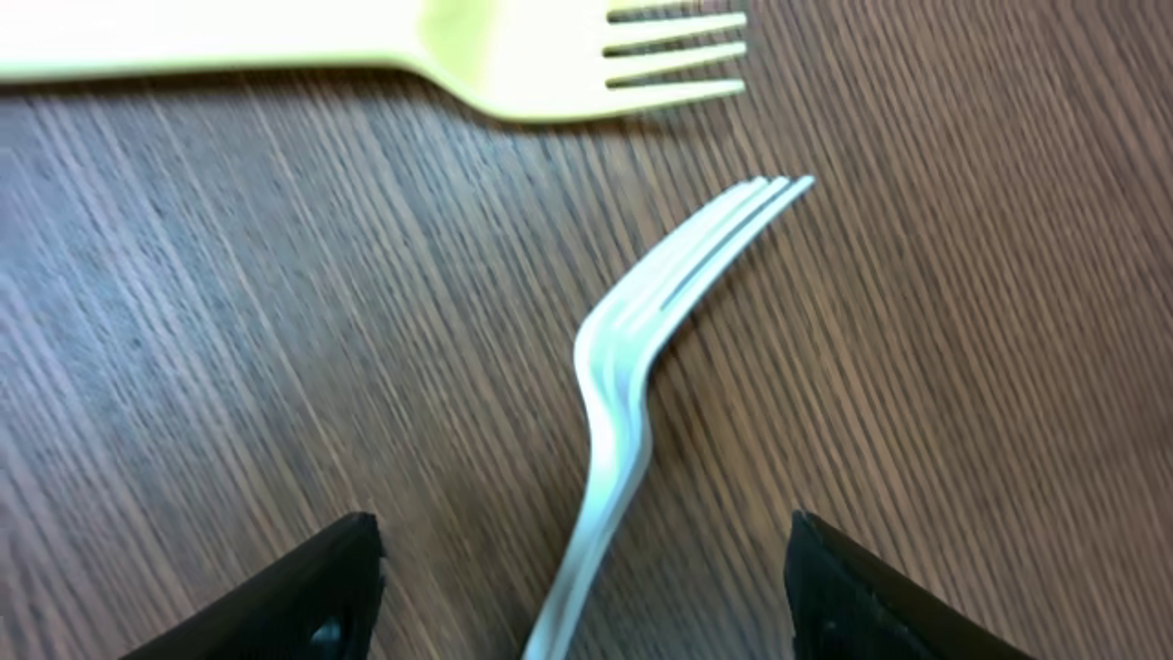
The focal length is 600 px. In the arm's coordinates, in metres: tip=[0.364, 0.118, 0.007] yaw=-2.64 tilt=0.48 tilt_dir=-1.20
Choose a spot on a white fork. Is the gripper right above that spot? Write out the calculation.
White fork: at (642, 310)
Spot straight below the gripper: (576, 510)
Offset right in the picture ≈ 0.012 m
Offset up in the picture ≈ 0.039 m
Picture right, in the arm's axes = (cos(yaw), sin(yaw)) = (cos(-2.64), sin(-2.64)) = (-0.877, -0.481)
Picture up, in the arm's axes = (-sin(yaw), cos(yaw)) = (0.481, -0.877)
Move = offset right × picture right + offset up × picture up = 0.012 × (-0.877, -0.481) + 0.039 × (0.481, -0.877) = (0.008, -0.040) m
New position = tip + move = (0.364, 0.118) + (0.008, -0.040) = (0.372, 0.078) m
Distance to move = √(0.008² + (-0.040)²) = 0.041 m
Lined up (within 0.02 m)? 0.041 ≥ 0.02, so no
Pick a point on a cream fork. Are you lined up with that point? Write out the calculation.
Cream fork: at (510, 52)
Spot straight below the gripper: (576, 510)
Offset right in the picture ≈ -0.013 m
Offset up in the picture ≈ 0.087 m
Picture right, in the arm's axes = (cos(yaw), sin(yaw)) = (cos(-2.64), sin(-2.64)) = (-0.877, -0.481)
Picture up, in the arm's axes = (-sin(yaw), cos(yaw)) = (0.481, -0.877)
Move = offset right × picture right + offset up × picture up = -0.013 × (-0.877, -0.481) + 0.087 × (0.481, -0.877) = (0.053, -0.070) m
New position = tip + move = (0.364, 0.118) + (0.053, -0.070) = (0.417, 0.048) m
Distance to move = √(0.053² + (-0.070)²) = 0.088 m
Lined up (within 0.02 m)? 0.088 ≥ 0.02, so no
